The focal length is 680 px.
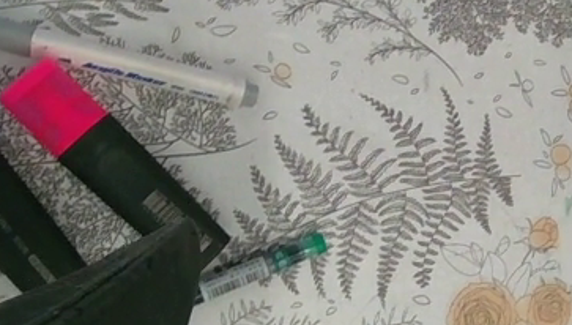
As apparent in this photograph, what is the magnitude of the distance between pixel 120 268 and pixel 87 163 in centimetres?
17.3

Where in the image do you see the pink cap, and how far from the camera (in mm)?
[48, 104], 283 mm

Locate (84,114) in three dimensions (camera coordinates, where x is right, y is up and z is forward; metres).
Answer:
(-0.079, 0.019, 0.286)

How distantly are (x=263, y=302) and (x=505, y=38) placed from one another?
0.596 ft

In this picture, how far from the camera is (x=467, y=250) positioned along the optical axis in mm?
336

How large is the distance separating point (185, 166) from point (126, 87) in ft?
0.136

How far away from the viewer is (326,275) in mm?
320

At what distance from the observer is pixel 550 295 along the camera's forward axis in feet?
1.131

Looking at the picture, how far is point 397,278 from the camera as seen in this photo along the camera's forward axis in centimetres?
32.7

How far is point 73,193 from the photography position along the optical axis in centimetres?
29.9

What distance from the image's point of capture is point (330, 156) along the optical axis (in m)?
0.323

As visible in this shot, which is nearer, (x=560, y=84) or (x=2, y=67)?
(x=2, y=67)

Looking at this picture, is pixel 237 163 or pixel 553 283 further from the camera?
pixel 553 283

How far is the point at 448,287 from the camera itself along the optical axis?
1.092 ft

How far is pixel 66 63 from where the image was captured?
0.972 feet

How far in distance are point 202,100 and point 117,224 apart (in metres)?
0.064

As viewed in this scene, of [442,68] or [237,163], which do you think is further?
[442,68]

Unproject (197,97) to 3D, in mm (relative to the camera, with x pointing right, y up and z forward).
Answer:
(-37, 29, 307)
